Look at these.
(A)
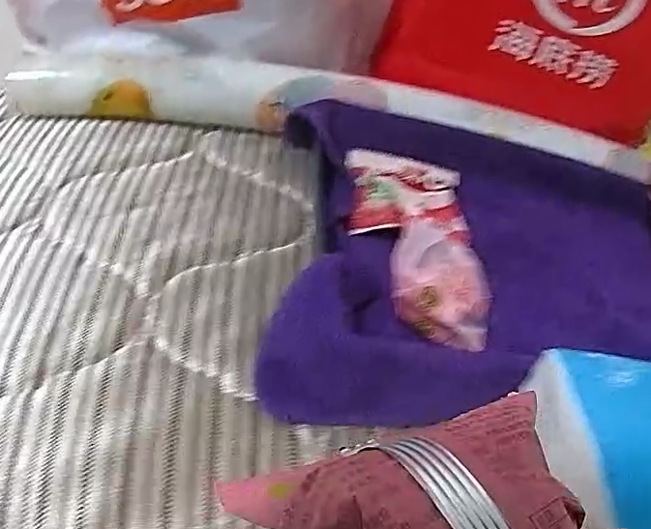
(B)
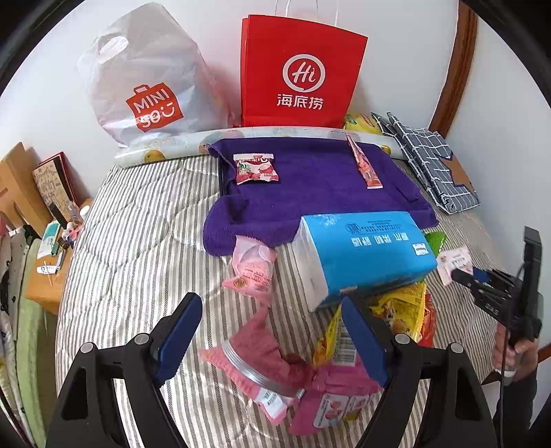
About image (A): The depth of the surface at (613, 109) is 43.4 centimetres.
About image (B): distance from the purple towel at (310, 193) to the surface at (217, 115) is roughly 23.8 centimetres
